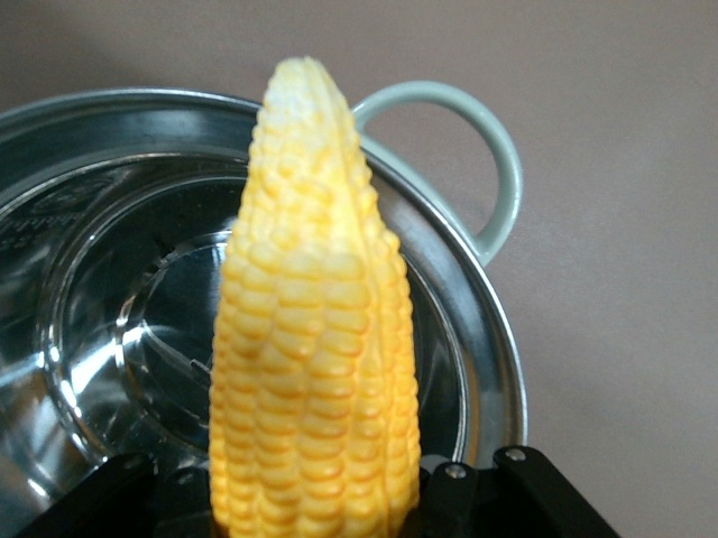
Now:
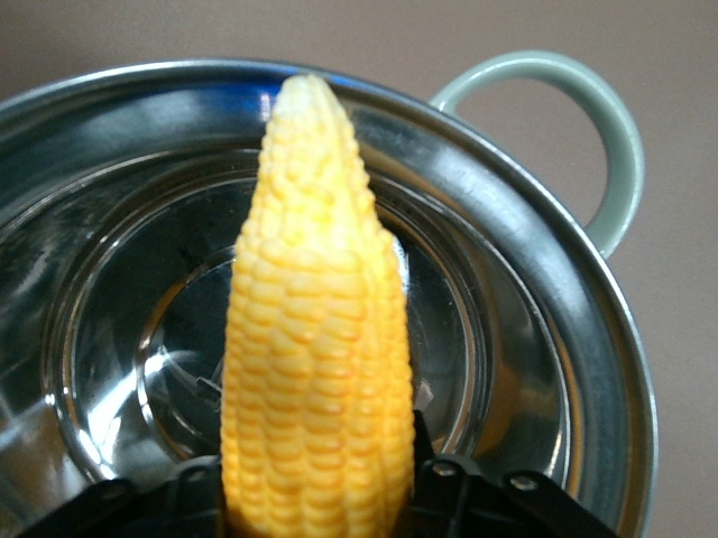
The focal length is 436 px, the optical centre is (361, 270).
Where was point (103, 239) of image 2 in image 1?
[89, 224]
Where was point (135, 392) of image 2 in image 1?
[113, 357]
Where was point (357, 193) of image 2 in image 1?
moved
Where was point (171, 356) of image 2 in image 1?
[149, 329]
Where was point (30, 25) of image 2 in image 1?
[37, 35]
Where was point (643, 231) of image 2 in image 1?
[589, 234]
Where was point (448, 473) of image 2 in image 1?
on the gripper
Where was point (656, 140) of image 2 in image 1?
[602, 150]
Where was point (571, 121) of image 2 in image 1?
[521, 130]
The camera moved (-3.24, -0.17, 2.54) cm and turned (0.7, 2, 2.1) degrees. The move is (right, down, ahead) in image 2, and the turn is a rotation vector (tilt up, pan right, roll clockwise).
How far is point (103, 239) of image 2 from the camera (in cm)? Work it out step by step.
In image 1: (89, 224)
Lens distortion: small
Corrected for the turn = (89, 224) rotated by (-0.7, -2, -2.1) degrees = (66, 239)
Disparity in x = 66 - 103 = -37 px
Pixels from centre = 66 - 361 = -295 px
Depth = (focal length × move right - pixels from centre × move ahead) / disparity = (436 × (-3.24) - (-295) × 2.54) / (-37) = (-1412.64 - (-749.3)) / (-37) = -663.34 / (-37) = 17.9 cm
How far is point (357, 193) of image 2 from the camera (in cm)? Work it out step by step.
In image 1: it moved, so can't triangulate
Estimated depth ≈ 10.5 cm
